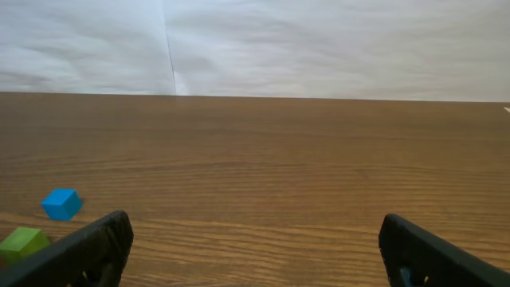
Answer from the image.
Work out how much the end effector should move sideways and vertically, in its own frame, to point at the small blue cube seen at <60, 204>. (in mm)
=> left 231 mm and down 131 mm
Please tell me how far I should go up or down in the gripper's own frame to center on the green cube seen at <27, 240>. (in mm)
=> down 133 mm
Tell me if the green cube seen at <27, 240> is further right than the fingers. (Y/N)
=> N
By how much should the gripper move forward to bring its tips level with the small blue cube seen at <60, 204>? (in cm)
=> 15.9 cm
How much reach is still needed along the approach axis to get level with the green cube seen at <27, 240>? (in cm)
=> 10.7 cm
